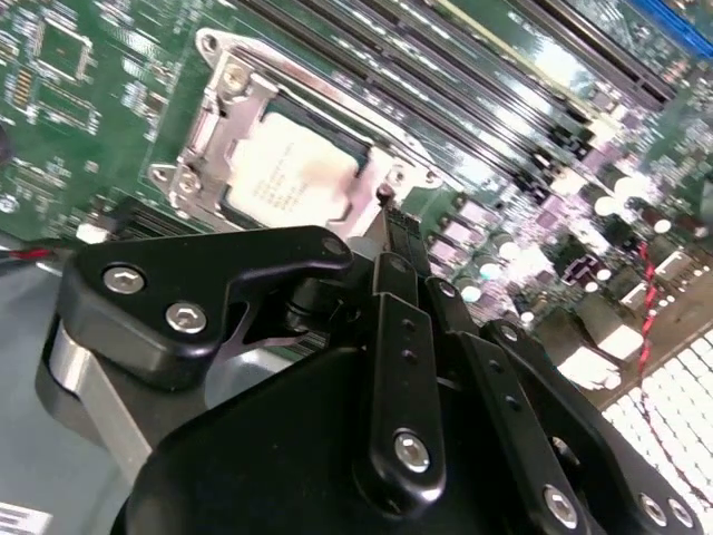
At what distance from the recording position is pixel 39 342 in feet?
0.554

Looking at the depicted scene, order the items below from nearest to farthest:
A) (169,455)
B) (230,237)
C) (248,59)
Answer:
(169,455) → (230,237) → (248,59)

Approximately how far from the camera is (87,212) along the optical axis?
0.616 feet

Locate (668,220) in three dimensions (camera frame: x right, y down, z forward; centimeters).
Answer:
(13.1, -1.9, 18.2)

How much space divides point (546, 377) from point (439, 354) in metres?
0.027

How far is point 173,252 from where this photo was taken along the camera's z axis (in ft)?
0.279

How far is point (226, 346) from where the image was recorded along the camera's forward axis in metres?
0.097

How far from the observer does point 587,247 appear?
191 millimetres

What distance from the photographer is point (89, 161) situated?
17.6cm

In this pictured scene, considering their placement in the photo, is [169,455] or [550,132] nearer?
[169,455]

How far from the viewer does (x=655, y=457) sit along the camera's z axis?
0.165m

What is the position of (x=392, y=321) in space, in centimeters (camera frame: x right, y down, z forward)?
(0.8, 1.2, 9.1)

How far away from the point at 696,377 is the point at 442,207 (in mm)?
116

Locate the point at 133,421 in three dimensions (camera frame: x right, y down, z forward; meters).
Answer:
(-0.033, 0.023, 0.065)

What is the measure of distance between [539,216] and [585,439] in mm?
112

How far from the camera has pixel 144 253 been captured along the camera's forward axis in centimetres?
8.1

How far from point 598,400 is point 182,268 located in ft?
0.627

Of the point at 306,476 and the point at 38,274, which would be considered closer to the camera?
the point at 306,476

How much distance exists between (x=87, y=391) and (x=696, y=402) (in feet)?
0.640

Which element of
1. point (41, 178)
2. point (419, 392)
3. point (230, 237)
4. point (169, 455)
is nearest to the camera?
point (169, 455)

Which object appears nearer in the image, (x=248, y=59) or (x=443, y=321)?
(x=443, y=321)

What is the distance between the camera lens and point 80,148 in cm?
17.4

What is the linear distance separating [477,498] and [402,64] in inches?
5.34
